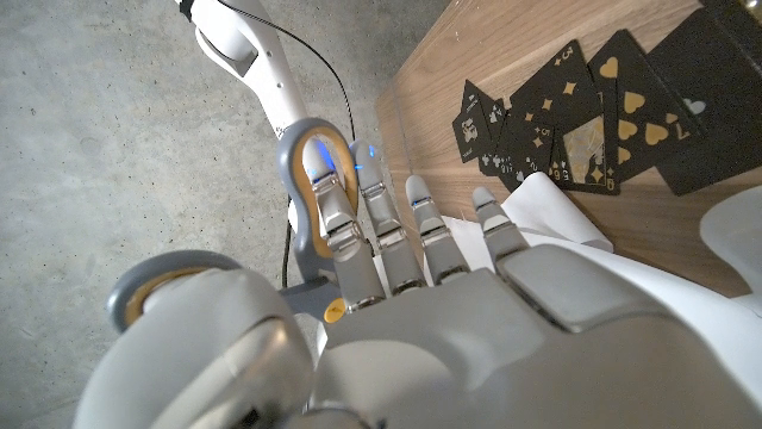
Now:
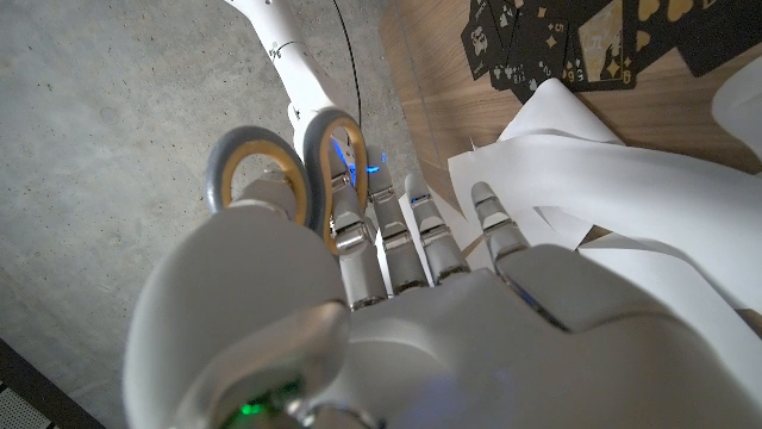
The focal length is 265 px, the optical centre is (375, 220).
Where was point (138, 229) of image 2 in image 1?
[90, 267]
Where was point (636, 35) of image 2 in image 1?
[617, 150]
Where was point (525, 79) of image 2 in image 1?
[513, 170]
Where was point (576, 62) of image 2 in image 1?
[562, 164]
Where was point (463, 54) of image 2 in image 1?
[453, 139]
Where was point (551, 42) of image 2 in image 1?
[538, 143]
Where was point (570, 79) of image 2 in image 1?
[556, 177]
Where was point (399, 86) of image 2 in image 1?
[389, 156]
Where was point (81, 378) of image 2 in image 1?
out of view
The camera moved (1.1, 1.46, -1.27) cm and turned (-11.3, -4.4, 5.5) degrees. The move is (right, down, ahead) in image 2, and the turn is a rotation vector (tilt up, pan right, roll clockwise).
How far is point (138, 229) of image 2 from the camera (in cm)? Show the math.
Same point in image 1: (90, 267)
Lens distortion: small
With the camera's turn undone = (90, 267) rotated by (11.3, 4.4, -5.5) degrees = (139, 236)
Disparity in y = 236 - 229 = 7 px, too small to triangulate
Estimated depth ≈ 87.4 cm
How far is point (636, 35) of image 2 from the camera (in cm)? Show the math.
Same point in image 1: (617, 150)
Lens distortion: small, but non-square pixels can throw off triangulation
Estimated depth ≈ 19.5 cm
